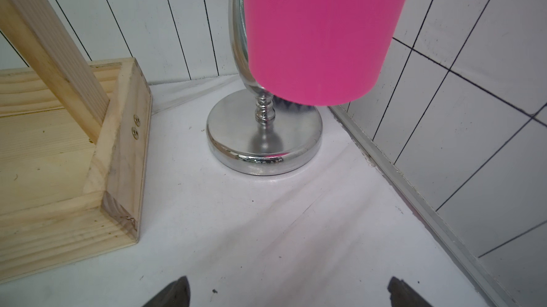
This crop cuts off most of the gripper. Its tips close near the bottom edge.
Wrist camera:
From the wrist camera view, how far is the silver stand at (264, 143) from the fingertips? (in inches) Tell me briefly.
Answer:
About 6.5 inches straight-line.
